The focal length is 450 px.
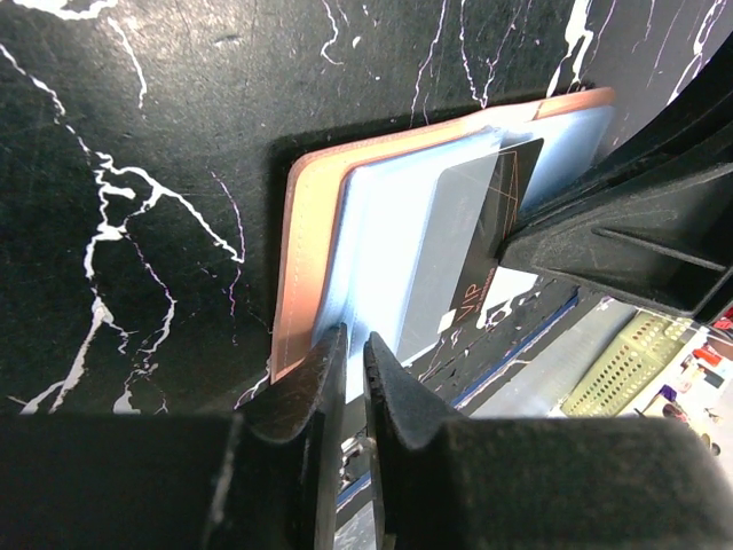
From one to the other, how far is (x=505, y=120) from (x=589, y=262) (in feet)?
0.23

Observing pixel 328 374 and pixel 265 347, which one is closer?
pixel 328 374

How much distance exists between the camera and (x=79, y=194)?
0.08 metres

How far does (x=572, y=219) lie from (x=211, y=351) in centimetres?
13.2

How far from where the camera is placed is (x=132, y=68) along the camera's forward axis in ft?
0.23

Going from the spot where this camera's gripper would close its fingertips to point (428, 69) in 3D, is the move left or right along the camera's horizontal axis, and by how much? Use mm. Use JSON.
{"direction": "right", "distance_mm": 20}

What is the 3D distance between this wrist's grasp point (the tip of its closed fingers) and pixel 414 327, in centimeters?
2.8

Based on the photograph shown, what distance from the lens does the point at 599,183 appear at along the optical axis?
0.554 ft

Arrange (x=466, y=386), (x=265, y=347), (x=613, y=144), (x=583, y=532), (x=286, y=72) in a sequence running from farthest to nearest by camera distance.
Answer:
(x=466, y=386)
(x=613, y=144)
(x=265, y=347)
(x=286, y=72)
(x=583, y=532)

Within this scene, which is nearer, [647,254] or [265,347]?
[265,347]

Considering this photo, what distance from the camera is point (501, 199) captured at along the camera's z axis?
15.6 centimetres

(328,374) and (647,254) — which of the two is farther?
(647,254)

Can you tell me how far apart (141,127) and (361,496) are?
0.931 feet

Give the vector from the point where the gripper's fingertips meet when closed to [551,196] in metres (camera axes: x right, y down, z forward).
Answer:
(0.080, -0.052, 0.033)

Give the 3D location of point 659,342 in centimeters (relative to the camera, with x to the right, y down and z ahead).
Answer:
(49.5, 10.5, 73.1)

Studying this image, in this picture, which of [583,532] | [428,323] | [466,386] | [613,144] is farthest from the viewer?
[466,386]

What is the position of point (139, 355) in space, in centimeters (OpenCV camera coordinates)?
(-5.2, 1.8, 10.5)

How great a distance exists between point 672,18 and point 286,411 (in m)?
0.23

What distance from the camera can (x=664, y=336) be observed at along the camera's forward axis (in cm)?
73.4

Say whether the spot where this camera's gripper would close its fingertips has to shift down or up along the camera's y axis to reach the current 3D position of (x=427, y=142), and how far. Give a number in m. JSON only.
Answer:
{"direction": "up", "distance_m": 0.055}

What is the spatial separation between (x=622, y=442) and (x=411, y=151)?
0.10 m

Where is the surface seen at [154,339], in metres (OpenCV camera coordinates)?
(-0.048, 0.015, 0.106)

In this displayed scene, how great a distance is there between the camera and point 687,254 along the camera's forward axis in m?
0.16

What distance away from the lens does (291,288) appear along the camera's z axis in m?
0.12

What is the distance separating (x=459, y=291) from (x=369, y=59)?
9.9 cm

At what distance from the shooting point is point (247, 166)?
9.5cm

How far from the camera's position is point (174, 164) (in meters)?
0.08
